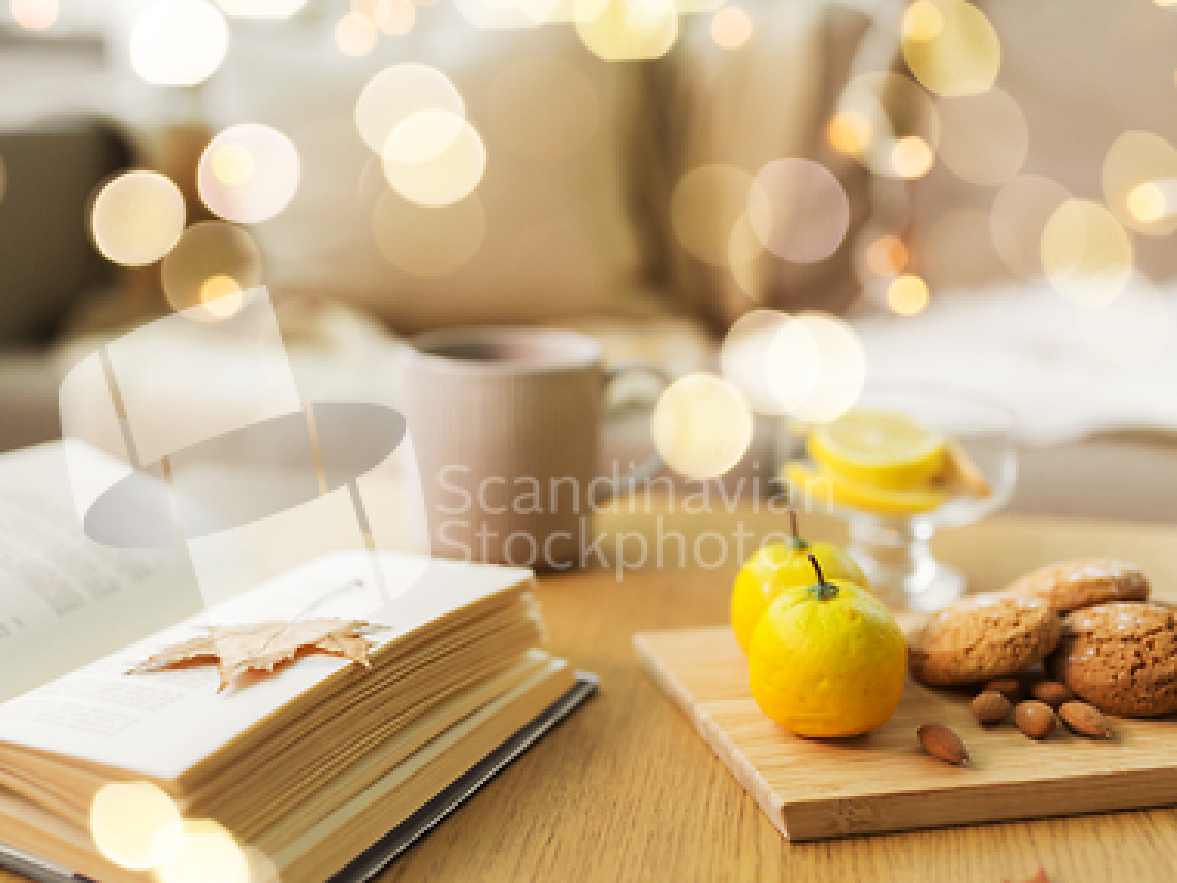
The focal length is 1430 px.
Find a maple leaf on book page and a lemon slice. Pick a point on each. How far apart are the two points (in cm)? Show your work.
Maple leaf on book page: at (264, 645), depth ≈ 43.7 cm
Lemon slice: at (859, 494), depth ≈ 59.1 cm
Difference across the image ≈ 23.1 cm
Depth difference = 59.1 − 43.7 = 15.4 cm
Distance = √(difference across the image² + depth difference²) = √(23.1² + 15.4²) = 27.8 cm
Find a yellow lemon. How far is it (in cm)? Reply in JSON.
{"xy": [828, 661], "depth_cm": 43.8}
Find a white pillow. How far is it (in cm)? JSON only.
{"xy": [515, 193], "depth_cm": 112.2}
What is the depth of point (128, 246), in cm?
129.5
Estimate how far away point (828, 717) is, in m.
0.442
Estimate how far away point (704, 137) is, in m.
1.179
